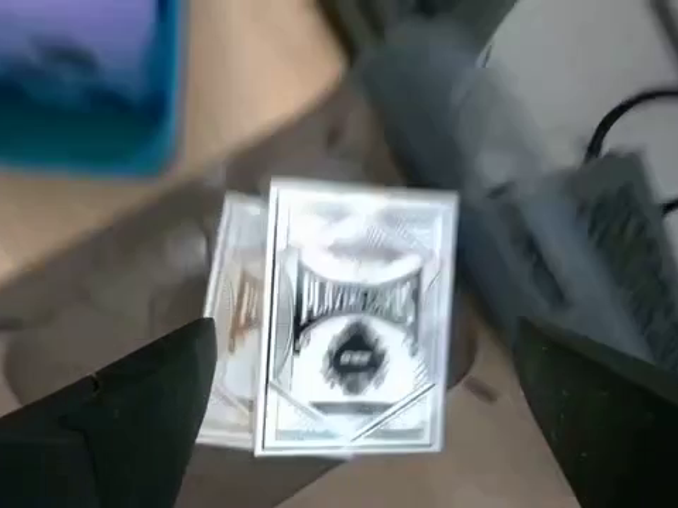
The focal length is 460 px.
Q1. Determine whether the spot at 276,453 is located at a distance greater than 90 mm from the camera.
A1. Yes.

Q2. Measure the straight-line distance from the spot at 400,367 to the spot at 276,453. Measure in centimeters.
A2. About 5.6 cm, straight-line.

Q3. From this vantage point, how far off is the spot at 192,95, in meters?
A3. I'd estimate 0.185 m.

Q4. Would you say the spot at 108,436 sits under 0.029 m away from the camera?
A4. No.

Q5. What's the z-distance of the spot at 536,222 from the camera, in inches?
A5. About 5.6 in.

